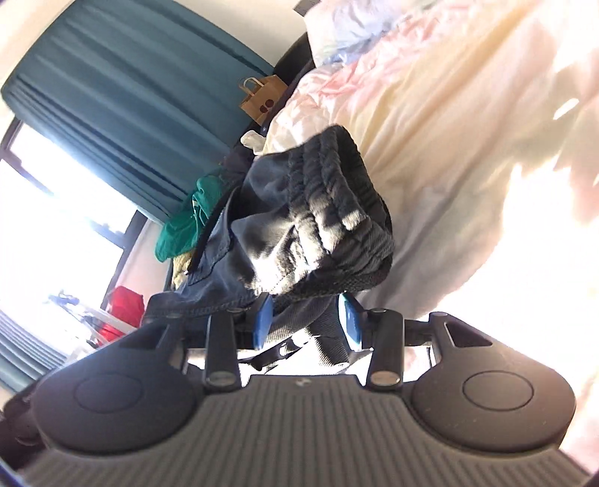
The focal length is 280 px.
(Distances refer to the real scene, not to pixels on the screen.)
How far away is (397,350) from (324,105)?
55.8 cm

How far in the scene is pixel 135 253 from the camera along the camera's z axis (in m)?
1.526

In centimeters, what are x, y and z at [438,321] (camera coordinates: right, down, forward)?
(4.4, 2.9, 8.3)

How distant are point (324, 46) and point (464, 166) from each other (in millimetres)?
757

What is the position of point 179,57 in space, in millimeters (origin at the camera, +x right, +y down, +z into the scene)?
(-830, -1153, 1433)

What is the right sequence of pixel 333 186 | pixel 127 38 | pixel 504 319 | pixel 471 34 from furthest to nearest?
pixel 127 38
pixel 471 34
pixel 333 186
pixel 504 319

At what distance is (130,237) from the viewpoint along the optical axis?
5.165 feet

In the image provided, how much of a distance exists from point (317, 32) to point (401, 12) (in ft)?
1.222

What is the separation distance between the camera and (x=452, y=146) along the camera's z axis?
207 millimetres

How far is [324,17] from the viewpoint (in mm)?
674

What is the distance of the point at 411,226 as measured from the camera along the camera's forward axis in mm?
212

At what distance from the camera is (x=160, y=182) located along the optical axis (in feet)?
4.845

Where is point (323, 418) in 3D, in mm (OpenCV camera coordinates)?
(3, 36, 46)

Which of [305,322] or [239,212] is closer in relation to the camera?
[305,322]

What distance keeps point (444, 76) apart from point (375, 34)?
1.365 feet

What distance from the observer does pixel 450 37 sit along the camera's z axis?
0.280 m

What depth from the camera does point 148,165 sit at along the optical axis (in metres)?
1.429

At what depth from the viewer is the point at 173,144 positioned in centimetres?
148.9

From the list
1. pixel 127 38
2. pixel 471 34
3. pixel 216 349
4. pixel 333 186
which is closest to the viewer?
pixel 216 349

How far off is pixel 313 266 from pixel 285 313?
0.038 meters

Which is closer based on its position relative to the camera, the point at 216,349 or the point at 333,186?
the point at 216,349

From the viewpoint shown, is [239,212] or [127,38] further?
[127,38]

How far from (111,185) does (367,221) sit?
1.667 m
